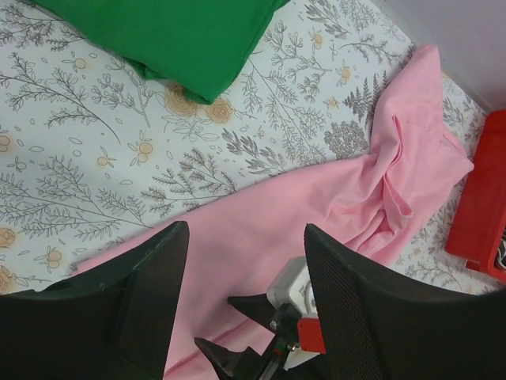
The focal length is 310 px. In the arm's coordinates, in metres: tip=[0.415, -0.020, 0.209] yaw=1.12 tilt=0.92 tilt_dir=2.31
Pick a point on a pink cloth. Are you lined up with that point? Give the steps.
Pink cloth: pixel (373, 199)
Going straight down, the gripper lands at: (164, 202)
Gap right in the image ≈ 0.280 m
Gap up in the image ≈ -0.002 m
Image right, in the arm's axes = (cos(yaw), sin(yaw)) = (cos(1.12), sin(1.12)) = (0.436, 0.900)
Image up, in the arm's axes = (-sin(yaw), cos(yaw)) = (-0.900, 0.436)
Move = gap right × image right + gap up × image up = 0.280 × (0.436, 0.900) + (-0.002) × (-0.900, 0.436) = (0.124, 0.251) m
Goal = tip + move = (0.415, -0.020) + (0.124, 0.251) = (0.539, 0.231) m
Distance to move = √(0.124² + 0.251²) = 0.280 m
Lined up (within 0.02 m)? 0.280 ≥ 0.02, so no
